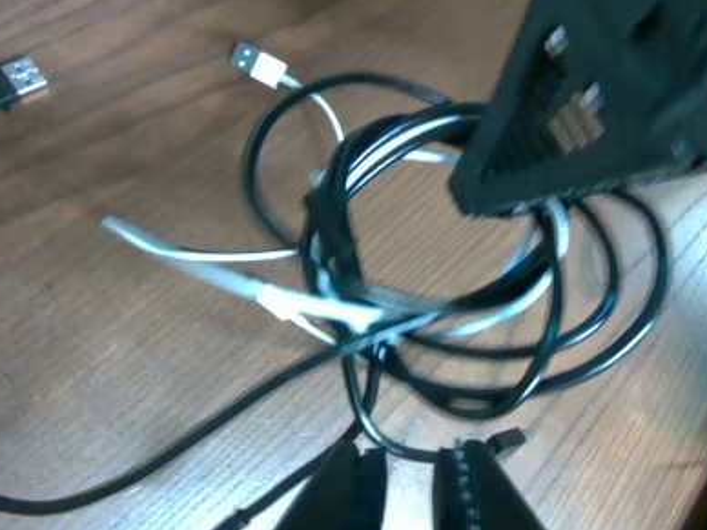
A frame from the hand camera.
**Question:** Which is nearer to us in this shot, pixel [166, 306] or pixel [686, 286]?
**Answer:** pixel [166, 306]

**Question:** farther from camera: pixel [379, 226] or pixel [616, 175]?
**Answer:** pixel [379, 226]

**Question:** What's the distance to pixel [51, 279] from the camera position?
**Answer:** about 26.2 cm

**Question:** Who's farther from the camera here, pixel [627, 456] or pixel [177, 288]?
**Answer:** pixel [627, 456]

